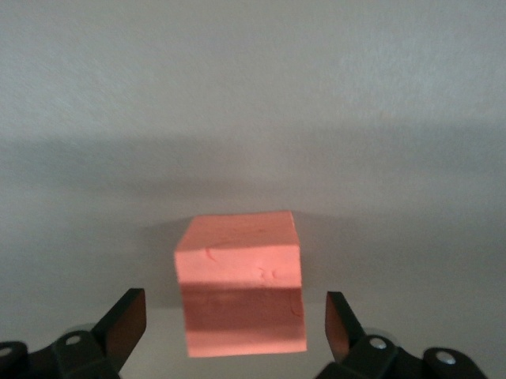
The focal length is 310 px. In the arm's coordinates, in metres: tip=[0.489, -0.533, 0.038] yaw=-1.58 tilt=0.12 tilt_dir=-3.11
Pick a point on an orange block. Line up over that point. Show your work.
Orange block: pixel (238, 260)
Going straight down, the gripper lands at: (236, 308)
Offset right in the image ≈ 0.003 m
Offset up in the image ≈ 0.034 m
Image right, in the arm's axes = (cos(yaw), sin(yaw)) = (cos(-1.58), sin(-1.58)) = (-0.009, -1.000)
Image up, in the arm's axes = (-sin(yaw), cos(yaw)) = (1.000, -0.009)
Move = offset right × image right + offset up × image up = 0.003 × (-0.009, -1.000) + 0.034 × (1.000, -0.009) = (0.034, -0.003) m
Target = tip + move = (0.489, -0.533) + (0.034, -0.003) = (0.523, -0.536) m
Length of the move = √(0.034² + (-0.003)²) = 0.034 m
Lined up already (within 0.02 m)? 0.034 ≥ 0.02, so no
